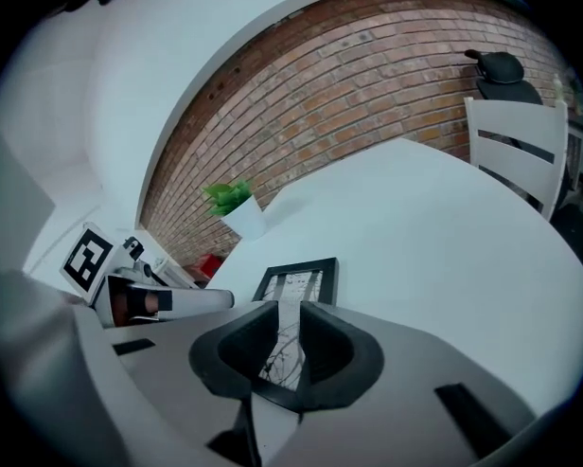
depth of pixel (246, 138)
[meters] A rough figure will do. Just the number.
0.64
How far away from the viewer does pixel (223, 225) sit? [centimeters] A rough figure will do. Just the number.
110
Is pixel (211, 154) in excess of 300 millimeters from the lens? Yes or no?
Yes.
